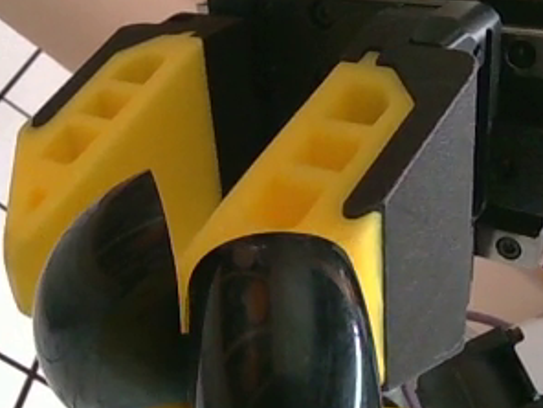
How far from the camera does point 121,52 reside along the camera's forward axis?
0.516 feet

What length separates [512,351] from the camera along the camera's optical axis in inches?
16.98

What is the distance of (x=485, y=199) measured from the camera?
159mm

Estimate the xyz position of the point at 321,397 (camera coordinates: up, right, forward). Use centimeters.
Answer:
(-1.8, 0.5, 6.9)

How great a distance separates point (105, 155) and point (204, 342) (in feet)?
0.220

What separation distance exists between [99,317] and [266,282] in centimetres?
2.3

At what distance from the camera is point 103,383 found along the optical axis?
0.090 meters

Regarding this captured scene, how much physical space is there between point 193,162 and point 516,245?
0.248 feet

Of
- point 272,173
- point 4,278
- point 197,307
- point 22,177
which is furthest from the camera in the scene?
point 4,278

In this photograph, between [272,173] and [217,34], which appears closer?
[272,173]

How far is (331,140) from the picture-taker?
118mm

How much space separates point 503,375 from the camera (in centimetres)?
42.6

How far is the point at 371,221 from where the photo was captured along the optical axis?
0.103 meters

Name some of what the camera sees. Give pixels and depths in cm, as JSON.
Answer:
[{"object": "black case", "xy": [281, 366], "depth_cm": 7.0}]

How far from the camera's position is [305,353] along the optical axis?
0.071m

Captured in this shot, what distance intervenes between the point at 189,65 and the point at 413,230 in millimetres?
63

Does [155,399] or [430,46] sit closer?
[155,399]

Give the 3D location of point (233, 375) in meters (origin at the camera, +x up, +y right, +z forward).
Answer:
(-0.017, -0.004, 0.071)
